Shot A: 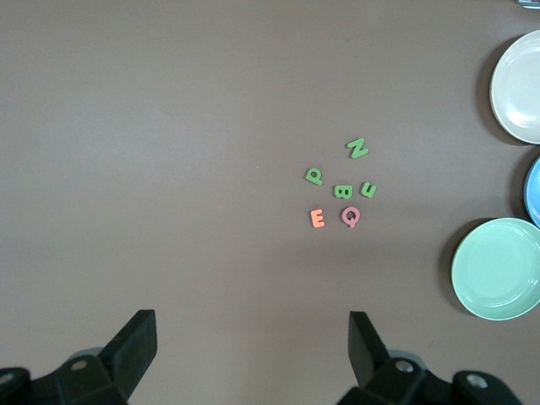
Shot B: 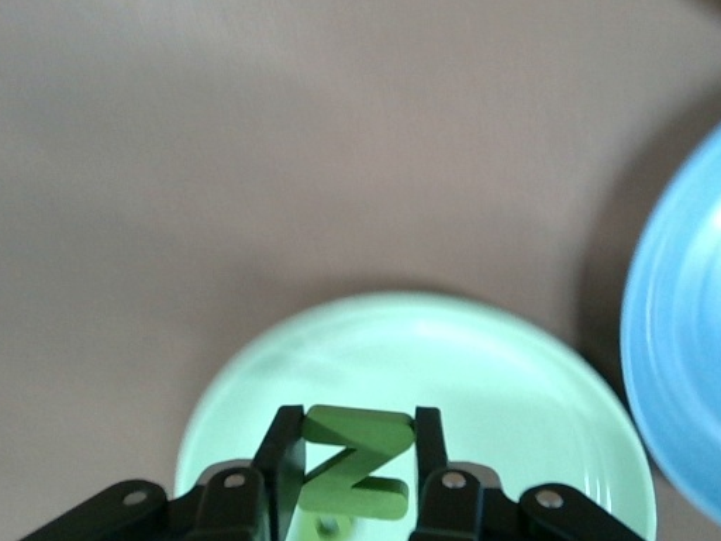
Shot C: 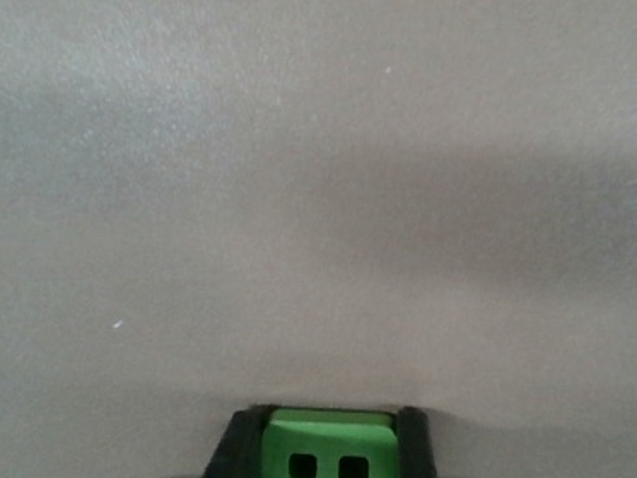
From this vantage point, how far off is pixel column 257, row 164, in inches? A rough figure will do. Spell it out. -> Six inches
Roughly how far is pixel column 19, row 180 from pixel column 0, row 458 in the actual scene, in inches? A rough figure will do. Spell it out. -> Three inches
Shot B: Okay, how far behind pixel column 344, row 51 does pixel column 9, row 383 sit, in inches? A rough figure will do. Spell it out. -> Two inches
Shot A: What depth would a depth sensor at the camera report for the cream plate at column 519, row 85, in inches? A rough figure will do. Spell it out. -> Twenty-three inches
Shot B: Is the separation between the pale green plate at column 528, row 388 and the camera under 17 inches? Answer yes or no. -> Yes
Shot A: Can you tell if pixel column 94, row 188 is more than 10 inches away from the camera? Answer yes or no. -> Yes
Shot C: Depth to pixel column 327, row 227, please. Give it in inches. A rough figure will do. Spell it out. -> Six inches
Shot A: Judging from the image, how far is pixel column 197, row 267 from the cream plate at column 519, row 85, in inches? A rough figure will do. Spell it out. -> Twenty-seven inches
